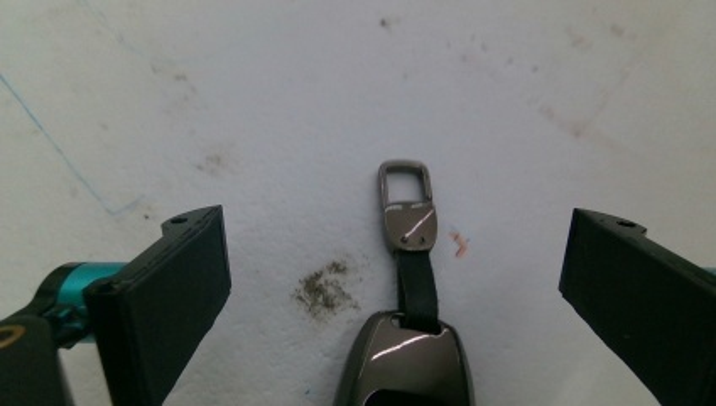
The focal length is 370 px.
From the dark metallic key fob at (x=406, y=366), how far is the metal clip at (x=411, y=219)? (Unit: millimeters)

55 millimeters or so.

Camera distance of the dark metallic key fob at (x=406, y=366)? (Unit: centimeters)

About 11.0 centimeters from the camera.

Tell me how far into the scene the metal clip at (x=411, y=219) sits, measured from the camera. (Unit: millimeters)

That's 144 millimeters.

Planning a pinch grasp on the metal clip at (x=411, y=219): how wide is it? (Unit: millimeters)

Roughly 19 millimeters.

